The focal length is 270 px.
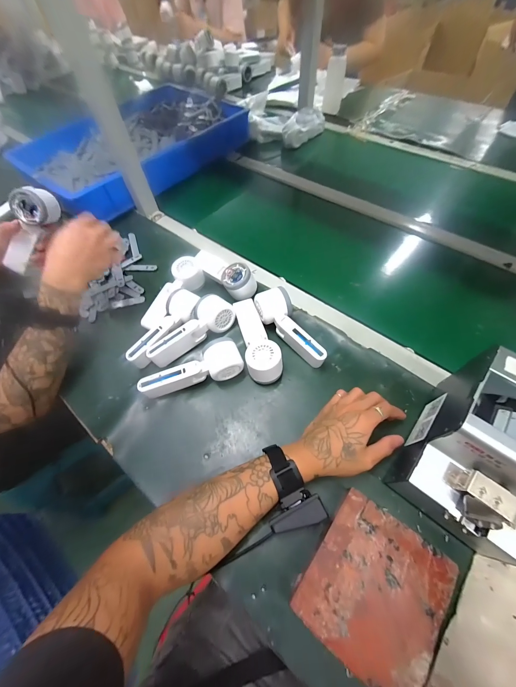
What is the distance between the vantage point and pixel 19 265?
0.514 meters

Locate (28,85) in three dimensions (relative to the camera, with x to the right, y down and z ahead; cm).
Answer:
(-102.7, -115.5, 120.3)

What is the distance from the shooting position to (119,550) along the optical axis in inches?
11.36

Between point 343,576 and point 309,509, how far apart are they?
70 mm

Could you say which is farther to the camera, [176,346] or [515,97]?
[515,97]

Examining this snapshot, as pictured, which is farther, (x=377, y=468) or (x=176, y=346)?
(x=176, y=346)

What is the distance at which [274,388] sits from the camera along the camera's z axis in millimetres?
452

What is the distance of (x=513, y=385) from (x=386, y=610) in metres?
0.273

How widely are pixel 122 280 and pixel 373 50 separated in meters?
1.511

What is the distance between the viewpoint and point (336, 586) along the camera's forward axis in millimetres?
292

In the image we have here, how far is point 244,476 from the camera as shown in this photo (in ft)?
1.109

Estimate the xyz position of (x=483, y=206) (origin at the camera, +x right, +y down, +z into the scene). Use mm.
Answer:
(596, -363, 710)

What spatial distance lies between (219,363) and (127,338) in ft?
0.677

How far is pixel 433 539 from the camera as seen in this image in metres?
0.339

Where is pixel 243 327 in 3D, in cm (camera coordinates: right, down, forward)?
(-2.6, -2.9, 47.9)

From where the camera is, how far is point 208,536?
0.303 metres

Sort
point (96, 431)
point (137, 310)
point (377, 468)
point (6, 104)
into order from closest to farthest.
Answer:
point (377, 468) < point (96, 431) < point (137, 310) < point (6, 104)

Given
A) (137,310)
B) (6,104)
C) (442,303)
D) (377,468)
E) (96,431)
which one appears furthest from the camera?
(6,104)

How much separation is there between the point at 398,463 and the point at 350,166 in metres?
0.919

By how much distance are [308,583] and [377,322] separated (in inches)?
27.97

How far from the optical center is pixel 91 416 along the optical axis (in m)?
0.437

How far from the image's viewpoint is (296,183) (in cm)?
75.5

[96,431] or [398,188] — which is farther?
[398,188]
